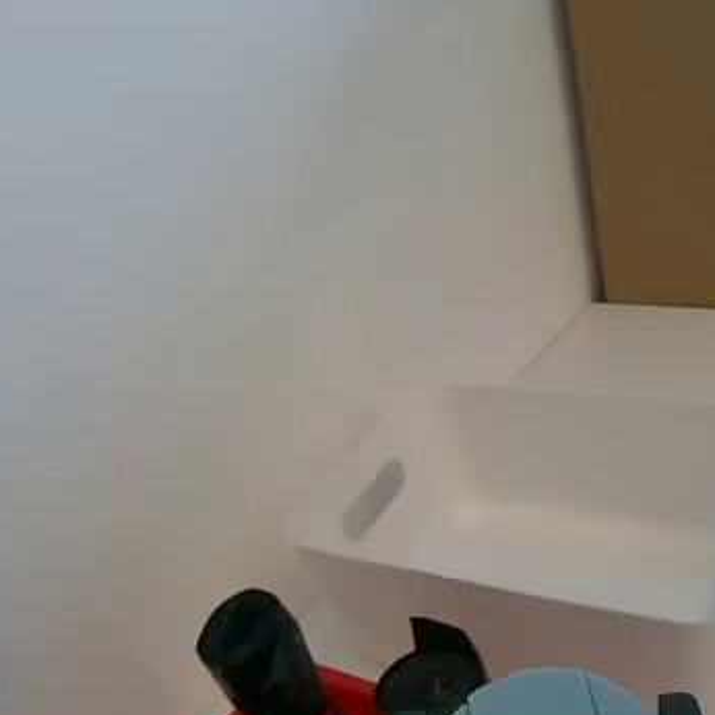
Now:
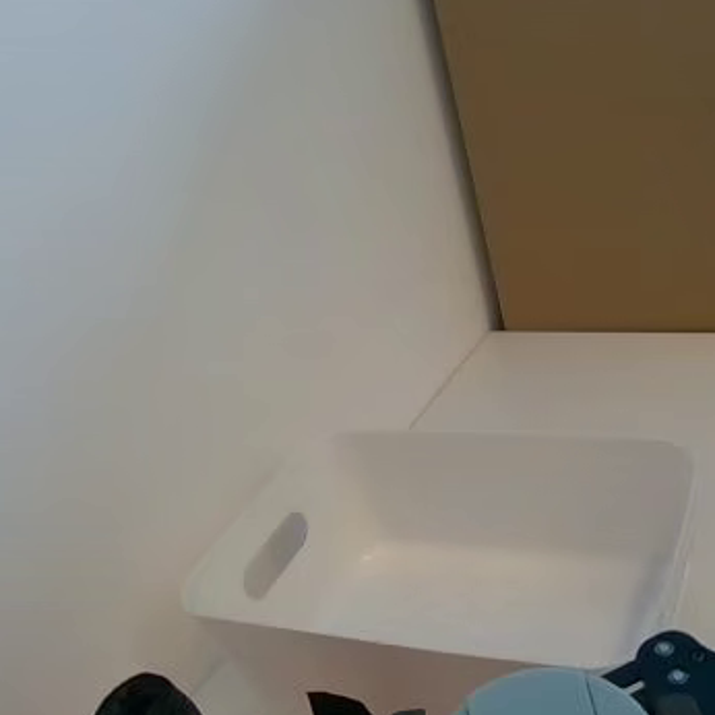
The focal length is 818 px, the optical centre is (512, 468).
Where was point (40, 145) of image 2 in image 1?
[184, 82]
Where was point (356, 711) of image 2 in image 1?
[456, 639]
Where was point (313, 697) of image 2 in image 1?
[415, 622]
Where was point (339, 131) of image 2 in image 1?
[461, 87]
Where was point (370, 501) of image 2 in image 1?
[468, 454]
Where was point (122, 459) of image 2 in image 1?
[238, 392]
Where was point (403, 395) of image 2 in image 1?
[504, 357]
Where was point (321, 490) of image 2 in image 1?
[421, 440]
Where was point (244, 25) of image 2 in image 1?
out of view
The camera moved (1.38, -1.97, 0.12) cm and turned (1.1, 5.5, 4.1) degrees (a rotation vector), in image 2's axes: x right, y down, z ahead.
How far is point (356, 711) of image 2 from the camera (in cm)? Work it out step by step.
In image 1: (456, 639)
Lens distortion: small
With the camera's turn undone = (456, 639) rotated by (-1.1, -5.5, -4.1) degrees = (389, 664)
Shift in y = 664 − 711 = -47 px
Pixels from centre = 664 − 468 = 196 px
Depth = (focal length × move down − pixels from centre × move ahead) ÷ shift = (818 × (-1.97) − 196 × 0.12) ÷ (-47) = (-1611.46 − 23.52) ÷ (-47) = -1634.98 ÷ (-47) = 34.8 cm
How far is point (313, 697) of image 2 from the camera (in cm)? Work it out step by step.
In image 1: (415, 622)
Lens distortion: small
With the camera's turn undone = (415, 622) rotated by (-1.1, -5.5, -4.1) degrees = (346, 650)
Shift in y = 650 − 697 = -47 px
Pixels from centre = 650 − 468 = 182 px
Depth = (focal length × move down − pixels from centre × move ahead) ÷ shift = (818 × (-1.97) − 182 × 0.12) ÷ (-47) = (-1611.46 − 21.84) ÷ (-47) = -1633.3 ÷ (-47) = 34.8 cm
